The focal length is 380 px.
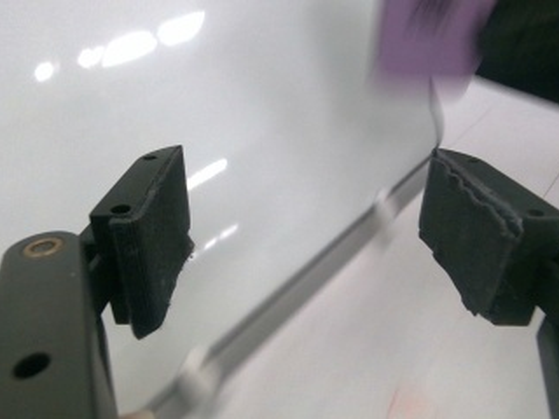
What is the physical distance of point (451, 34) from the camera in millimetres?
183

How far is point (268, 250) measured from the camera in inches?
8.82

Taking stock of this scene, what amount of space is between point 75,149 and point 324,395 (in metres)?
0.18

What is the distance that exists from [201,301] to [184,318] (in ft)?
0.04

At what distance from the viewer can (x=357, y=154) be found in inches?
10.70

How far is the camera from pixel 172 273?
91 mm

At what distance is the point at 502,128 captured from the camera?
41.0 centimetres

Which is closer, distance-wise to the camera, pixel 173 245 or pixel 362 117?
pixel 173 245

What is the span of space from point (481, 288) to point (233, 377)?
0.571ft

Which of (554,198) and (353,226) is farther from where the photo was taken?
(554,198)

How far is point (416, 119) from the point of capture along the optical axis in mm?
318

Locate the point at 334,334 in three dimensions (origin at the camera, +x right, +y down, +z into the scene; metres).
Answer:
(0.035, 0.079, 0.239)

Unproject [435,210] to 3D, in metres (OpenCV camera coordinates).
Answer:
(0.041, 0.000, 0.098)

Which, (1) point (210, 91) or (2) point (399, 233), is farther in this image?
(2) point (399, 233)

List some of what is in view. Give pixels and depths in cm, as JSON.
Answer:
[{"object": "board", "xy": [44, 114], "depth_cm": 16.3}, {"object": "eraser", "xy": [427, 35], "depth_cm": 18.5}]

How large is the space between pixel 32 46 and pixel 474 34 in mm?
201

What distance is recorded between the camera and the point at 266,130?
0.23m

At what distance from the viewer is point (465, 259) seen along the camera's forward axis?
0.283ft
